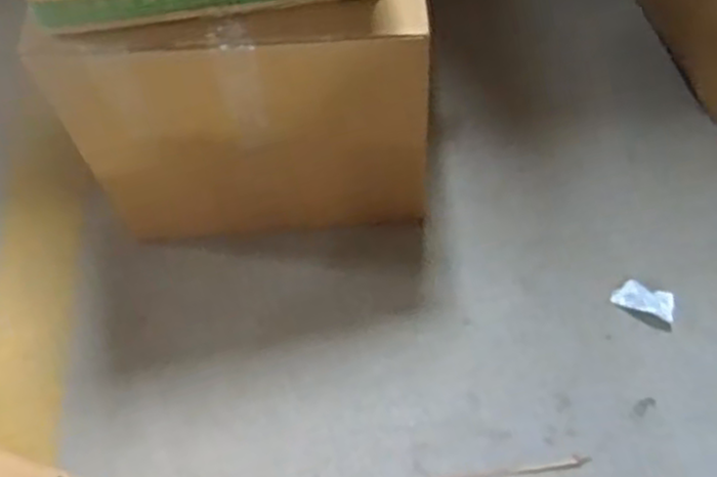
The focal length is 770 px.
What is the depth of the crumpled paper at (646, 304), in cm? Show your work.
Endpoints: (612, 291), (674, 313)
Actual size ≈ 9.6 cm
Apparent size = √((674 - 612)² + (313 - 291)²) = 66 px
Distance = focal length × actual size / apparent size = 770 × 9.6 / 66 = 112.0 cm
